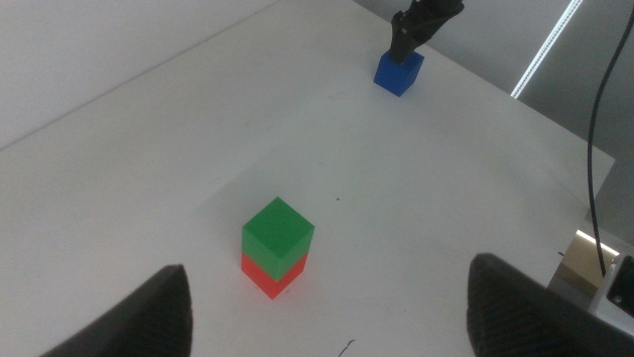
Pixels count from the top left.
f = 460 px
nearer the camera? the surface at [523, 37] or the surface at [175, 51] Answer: surface at [175, 51]
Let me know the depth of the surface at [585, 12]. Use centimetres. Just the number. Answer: 71.9
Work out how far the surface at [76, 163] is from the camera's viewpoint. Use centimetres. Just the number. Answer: 59.5
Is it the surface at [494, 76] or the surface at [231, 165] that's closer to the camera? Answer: surface at [231, 165]
